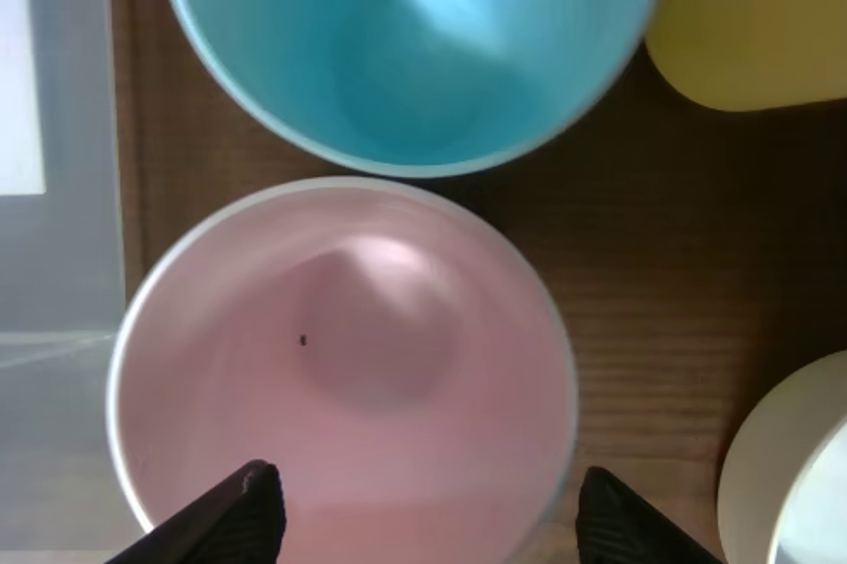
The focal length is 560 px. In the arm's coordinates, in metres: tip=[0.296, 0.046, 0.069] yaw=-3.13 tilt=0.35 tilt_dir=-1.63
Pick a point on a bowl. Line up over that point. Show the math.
Bowl: pixel (342, 349)
Spot straight below the gripper: (416, 406)
Offset right in the image ≈ -0.023 m
Offset up in the image ≈ 0.016 m
Image right, in the arm's axes = (cos(yaw), sin(yaw)) = (cos(-3.13), sin(-3.13)) = (-1.000, -0.012)
Image up, in the arm's axes = (-sin(yaw), cos(yaw)) = (0.012, -1.000)
Move = offset right × image right + offset up × image up = -0.023 × (-1.000, -0.012) + 0.016 × (0.012, -1.000) = (0.023, -0.016) m
Goal = tip + move = (0.296, 0.046) + (0.023, -0.016) = (0.319, 0.030) m
Length of the move = √(0.023² + (-0.016)²) = 0.028 m
Already lined up (within 0.02 m)? 0.028 ≥ 0.02, so no
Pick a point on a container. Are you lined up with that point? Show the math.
Container: pixel (846, 489)
Spot straight below the gripper: (416, 406)
Offset right in the image ≈ 0.140 m
Offset up in the image ≈ -0.030 m
Image right, in the arm's axes = (cos(yaw), sin(yaw)) = (cos(-3.13), sin(-3.13)) = (-1.000, -0.012)
Image up, in the arm's axes = (-sin(yaw), cos(yaw)) = (0.012, -1.000)
Move = offset right × image right + offset up × image up = 0.140 × (-1.000, -0.012) + (-0.030) × (0.012, -1.000) = (-0.140, 0.028) m
Goal = tip + move = (0.296, 0.046) + (-0.140, 0.028) = (0.156, 0.074) m
Length of the move = √((-0.140)² + 0.028²) = 0.143 m
Lined up (within 0.02 m)? 0.143 ≥ 0.02, so no
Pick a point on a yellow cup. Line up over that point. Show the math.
Yellow cup: pixel (755, 54)
Spot straight below the gripper: (416, 406)
Offset right in the image ≈ 0.068 m
Offset up in the image ≈ 0.086 m
Image right, in the arm's axes = (cos(yaw), sin(yaw)) = (cos(-3.13), sin(-3.13)) = (-1.000, -0.012)
Image up, in the arm's axes = (-sin(yaw), cos(yaw)) = (0.012, -1.000)
Move = offset right × image right + offset up × image up = 0.068 × (-1.000, -0.012) + 0.086 × (0.012, -1.000) = (-0.067, -0.087) m
Goal = tip + move = (0.296, 0.046) + (-0.067, -0.087) = (0.229, -0.041) m
Length of the move = √((-0.067)² + (-0.087)²) = 0.110 m
Already lined up (within 0.02 m)? 0.110 ≥ 0.02, so no
